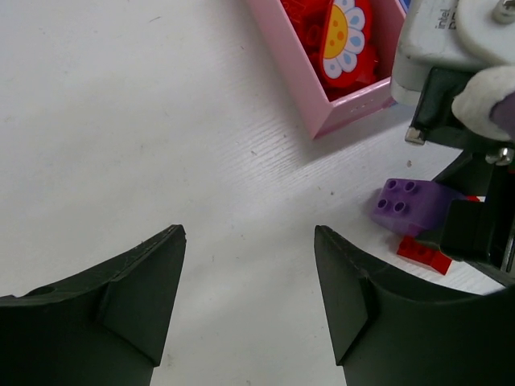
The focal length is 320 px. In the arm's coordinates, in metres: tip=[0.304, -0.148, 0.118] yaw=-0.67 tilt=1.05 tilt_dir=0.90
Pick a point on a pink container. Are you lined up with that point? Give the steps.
Pink container: pixel (324, 116)
Where the gripper would land if lowered straight down: (252, 238)
Gap right in the image ≈ 0.050 m
Gap up in the image ≈ 0.079 m
Image right, in the arm's axes = (cos(yaw), sin(yaw)) = (cos(-0.67), sin(-0.67)) = (0.784, -0.621)
Image up, in the arm's axes = (-sin(yaw), cos(yaw)) = (0.621, 0.784)
Move = gap right × image right + gap up × image up = 0.050 × (0.784, -0.621) + 0.079 × (0.621, 0.784) = (0.088, 0.031) m
Goal = tip + move = (0.304, -0.148) + (0.088, 0.031) = (0.392, -0.117) m
Length of the move = √(0.088² + 0.031²) = 0.093 m
Lined up (within 0.02 m)? 0.093 ≥ 0.02, so no
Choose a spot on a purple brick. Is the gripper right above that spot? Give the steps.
Purple brick: pixel (412, 207)
Where the gripper would land if lowered straight down: (252, 238)
Gap right in the image ≈ 0.108 m
Gap up in the image ≈ 0.019 m
Image right, in the arm's axes = (cos(yaw), sin(yaw)) = (cos(-0.67), sin(-0.67)) = (0.784, -0.621)
Image up, in the arm's axes = (-sin(yaw), cos(yaw)) = (0.621, 0.784)
Move = gap right × image right + gap up × image up = 0.108 × (0.784, -0.621) + 0.019 × (0.621, 0.784) = (0.096, -0.052) m
Goal = tip + move = (0.304, -0.148) + (0.096, -0.052) = (0.400, -0.200) m
Length of the move = √(0.096² + (-0.052)²) = 0.109 m
Lined up (within 0.02 m)? 0.109 ≥ 0.02, so no
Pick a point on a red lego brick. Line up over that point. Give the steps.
Red lego brick: pixel (410, 249)
Where the gripper would land if lowered straight down: (252, 238)
Gap right in the image ≈ 0.119 m
Gap up in the image ≈ -0.010 m
Image right, in the arm's axes = (cos(yaw), sin(yaw)) = (cos(-0.67), sin(-0.67)) = (0.784, -0.621)
Image up, in the arm's axes = (-sin(yaw), cos(yaw)) = (0.621, 0.784)
Move = gap right × image right + gap up × image up = 0.119 × (0.784, -0.621) + (-0.010) × (0.621, 0.784) = (0.087, -0.082) m
Goal = tip + move = (0.304, -0.148) + (0.087, -0.082) = (0.391, -0.230) m
Length of the move = √(0.087² + (-0.082)²) = 0.120 m
Already lined up (within 0.02 m)? 0.120 ≥ 0.02, so no
